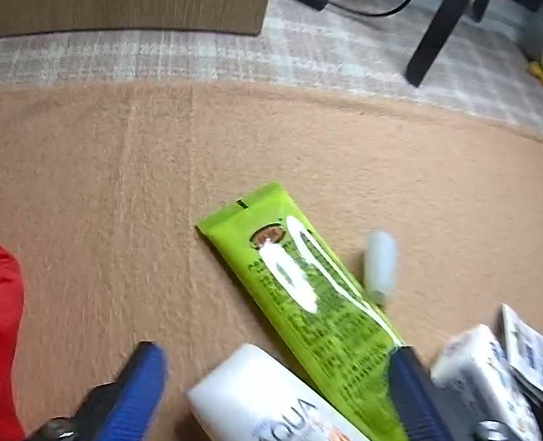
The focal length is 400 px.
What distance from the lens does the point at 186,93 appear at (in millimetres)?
206

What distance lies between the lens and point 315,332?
155 mm

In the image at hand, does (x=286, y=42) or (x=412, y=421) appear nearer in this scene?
(x=412, y=421)

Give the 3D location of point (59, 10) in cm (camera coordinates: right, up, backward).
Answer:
(-13.3, 13.5, -19.8)

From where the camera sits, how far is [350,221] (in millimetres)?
195

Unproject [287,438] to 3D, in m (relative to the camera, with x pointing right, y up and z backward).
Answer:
(0.005, -0.075, -0.122)

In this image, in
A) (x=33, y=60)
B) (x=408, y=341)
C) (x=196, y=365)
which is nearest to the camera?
(x=196, y=365)

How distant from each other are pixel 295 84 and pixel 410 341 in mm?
159

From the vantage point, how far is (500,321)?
7.49 inches

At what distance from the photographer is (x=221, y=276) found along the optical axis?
6.62 inches

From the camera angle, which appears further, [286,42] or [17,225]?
[286,42]

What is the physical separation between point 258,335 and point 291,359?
0.017 meters

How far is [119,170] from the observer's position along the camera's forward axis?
179 millimetres

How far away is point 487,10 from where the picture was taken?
0.354 meters

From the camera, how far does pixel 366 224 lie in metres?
0.196

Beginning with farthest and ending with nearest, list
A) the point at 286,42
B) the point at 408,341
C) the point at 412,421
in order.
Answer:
1. the point at 286,42
2. the point at 408,341
3. the point at 412,421

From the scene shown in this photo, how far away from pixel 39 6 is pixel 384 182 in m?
0.238

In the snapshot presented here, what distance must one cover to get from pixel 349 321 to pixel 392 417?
44mm

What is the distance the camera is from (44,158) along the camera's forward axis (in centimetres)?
17.2

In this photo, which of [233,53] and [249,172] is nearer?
[249,172]

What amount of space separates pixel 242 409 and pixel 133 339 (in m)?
0.054

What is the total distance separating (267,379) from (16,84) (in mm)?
210

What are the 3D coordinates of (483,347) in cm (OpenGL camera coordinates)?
(8.6, -5.1, -13.8)
